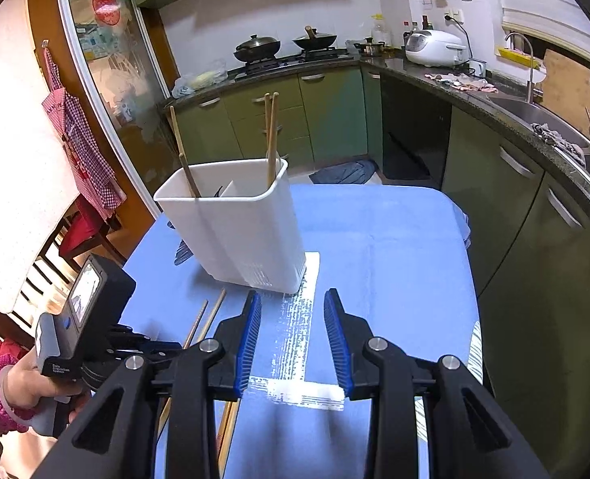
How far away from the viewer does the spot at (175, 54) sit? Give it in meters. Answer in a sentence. The camera sees the spot at (175, 54) at a depth of 1.408 meters.
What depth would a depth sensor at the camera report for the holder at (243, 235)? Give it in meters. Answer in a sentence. The holder at (243, 235) has a depth from the camera of 0.234 meters.
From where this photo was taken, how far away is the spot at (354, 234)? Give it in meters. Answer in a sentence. The photo places the spot at (354, 234) at a depth of 0.359 meters.
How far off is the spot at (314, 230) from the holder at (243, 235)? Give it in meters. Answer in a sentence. The holder at (243, 235) and the spot at (314, 230) are 0.167 meters apart.
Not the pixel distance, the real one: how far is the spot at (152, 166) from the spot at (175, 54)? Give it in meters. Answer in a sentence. Measured point to point, the spot at (152, 166) and the spot at (175, 54) are 1.111 meters apart.
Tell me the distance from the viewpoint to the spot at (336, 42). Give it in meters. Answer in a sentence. The photo places the spot at (336, 42) at a depth of 1.511 meters.
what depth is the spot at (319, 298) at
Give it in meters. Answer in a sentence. The distance from the camera to the spot at (319, 298) is 0.300 meters.
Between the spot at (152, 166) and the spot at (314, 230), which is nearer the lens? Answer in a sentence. Between the spot at (152, 166) and the spot at (314, 230), the nearer to the camera turns out to be the spot at (314, 230).
